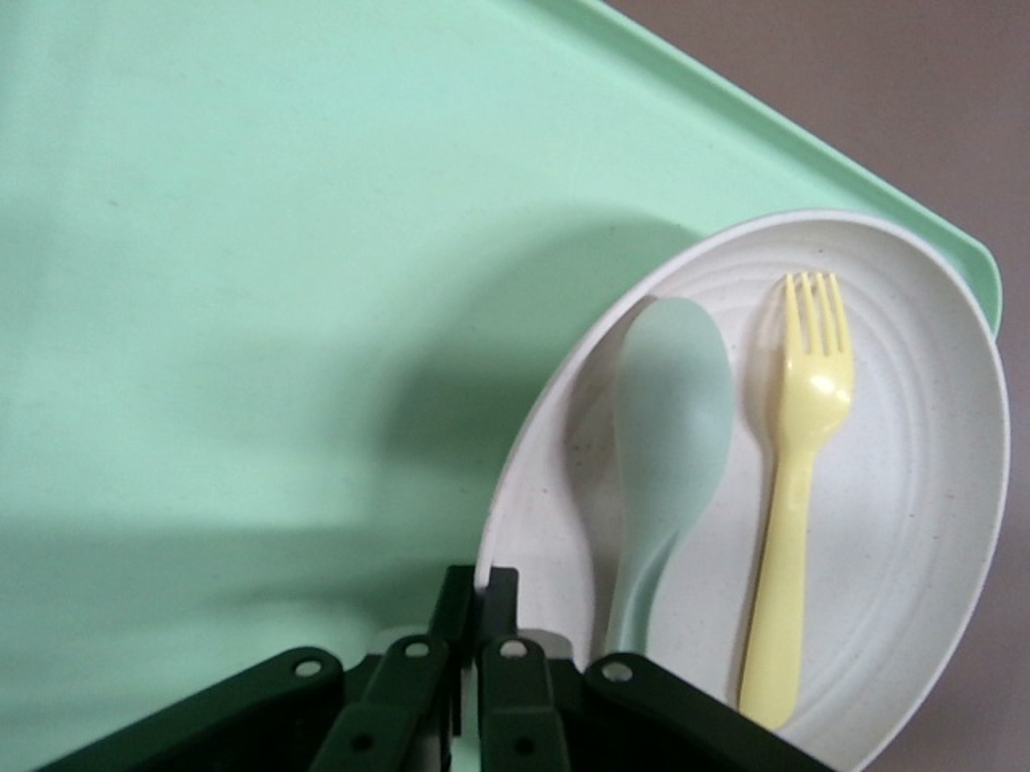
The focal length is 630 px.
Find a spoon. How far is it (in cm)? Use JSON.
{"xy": [673, 378], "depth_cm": 15.6}
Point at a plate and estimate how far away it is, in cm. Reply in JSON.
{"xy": [913, 473], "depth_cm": 20.9}
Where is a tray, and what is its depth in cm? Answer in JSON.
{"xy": [313, 234], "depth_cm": 15.8}
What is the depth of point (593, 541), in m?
0.174
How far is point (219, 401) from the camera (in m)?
0.153
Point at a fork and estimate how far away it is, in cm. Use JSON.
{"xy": [816, 393], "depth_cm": 18.3}
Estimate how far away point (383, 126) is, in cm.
16.3
